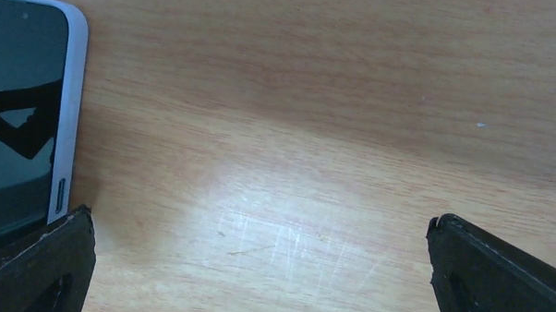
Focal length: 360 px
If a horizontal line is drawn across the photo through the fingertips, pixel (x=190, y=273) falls below it.
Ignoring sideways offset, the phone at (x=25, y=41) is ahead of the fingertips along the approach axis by 4.1 inches.
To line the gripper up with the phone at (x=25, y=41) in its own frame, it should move 4.6 inches left and 0.9 inches up.
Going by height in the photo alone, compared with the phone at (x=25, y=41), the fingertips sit lower.
